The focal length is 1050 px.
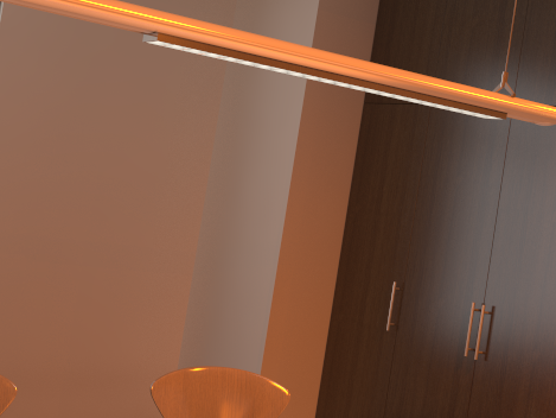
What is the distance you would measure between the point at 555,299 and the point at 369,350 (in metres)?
1.40

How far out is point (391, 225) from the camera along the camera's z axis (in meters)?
5.59

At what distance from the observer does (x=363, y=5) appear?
19.4ft

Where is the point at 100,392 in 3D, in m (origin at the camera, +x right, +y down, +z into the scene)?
(-1.06, 1.10, 6.54)

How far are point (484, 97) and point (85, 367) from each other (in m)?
4.58

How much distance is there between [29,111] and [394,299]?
2390 millimetres

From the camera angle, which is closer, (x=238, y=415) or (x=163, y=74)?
(x=238, y=415)

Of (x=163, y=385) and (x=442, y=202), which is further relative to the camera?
(x=442, y=202)

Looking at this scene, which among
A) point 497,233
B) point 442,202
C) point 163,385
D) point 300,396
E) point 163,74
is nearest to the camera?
point 163,385

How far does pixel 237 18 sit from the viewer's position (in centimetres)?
664

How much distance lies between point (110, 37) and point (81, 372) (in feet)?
6.57

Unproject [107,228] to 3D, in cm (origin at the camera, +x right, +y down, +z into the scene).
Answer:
(-102, 11, 646)

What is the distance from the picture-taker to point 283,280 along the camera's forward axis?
19.1 feet

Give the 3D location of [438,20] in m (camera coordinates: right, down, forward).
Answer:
(0.84, -0.99, 5.45)

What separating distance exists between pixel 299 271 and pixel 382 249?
516 mm

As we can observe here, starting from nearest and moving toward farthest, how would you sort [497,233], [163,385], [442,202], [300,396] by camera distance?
[163,385] → [497,233] → [442,202] → [300,396]

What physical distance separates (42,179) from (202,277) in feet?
3.70

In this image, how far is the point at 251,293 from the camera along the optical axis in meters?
6.02

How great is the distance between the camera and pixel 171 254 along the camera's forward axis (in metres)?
6.65

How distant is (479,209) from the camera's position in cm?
497

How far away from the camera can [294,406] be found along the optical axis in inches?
234

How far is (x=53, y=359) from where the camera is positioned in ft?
21.0

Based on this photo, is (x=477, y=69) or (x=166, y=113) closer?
(x=477, y=69)
